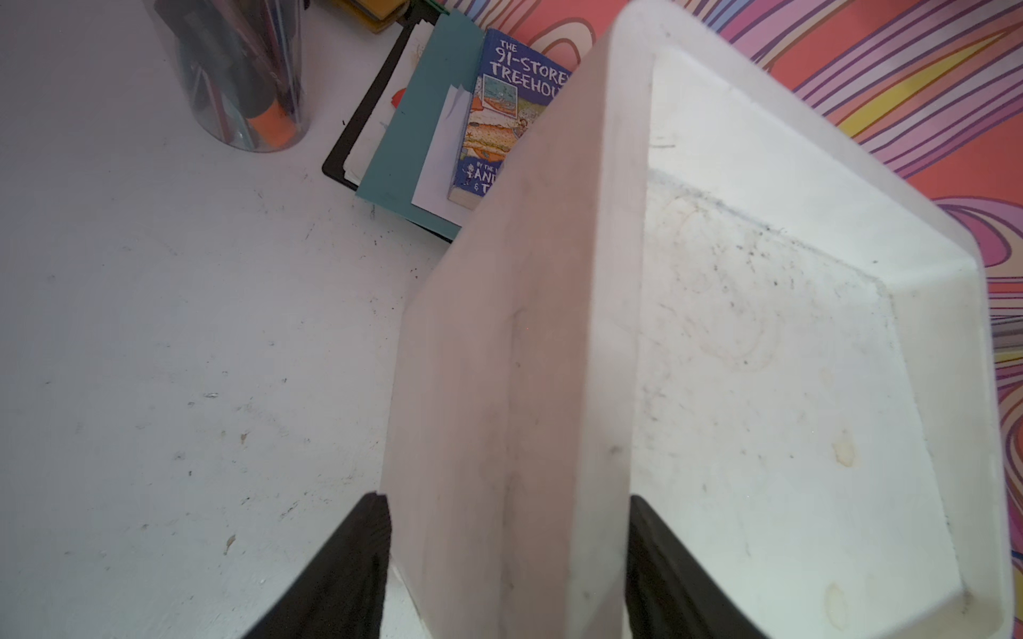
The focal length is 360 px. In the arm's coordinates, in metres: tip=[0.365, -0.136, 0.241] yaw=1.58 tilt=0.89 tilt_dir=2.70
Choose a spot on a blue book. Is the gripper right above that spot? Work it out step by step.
Blue book: at (520, 81)
Where the gripper would land: (513, 516)
Gap right in the picture ≈ 0.096 m
Gap up in the picture ≈ 0.356 m
Picture right, in the arm's axes = (cos(yaw), sin(yaw)) = (cos(1.58), sin(1.58)) = (-0.009, 1.000)
Picture up, in the arm's axes = (-sin(yaw), cos(yaw)) = (-1.000, -0.009)
Move = gap right × picture right + gap up × picture up = 0.096 × (-0.009, 1.000) + 0.356 × (-1.000, -0.009) = (-0.357, 0.093) m
Target = tip + move = (0.365, -0.136) + (-0.357, 0.093) = (0.008, -0.043) m
Length of the move = √((-0.357)² + 0.093²) = 0.369 m
Lined up (within 0.02 m)? 0.369 ≥ 0.02, so no
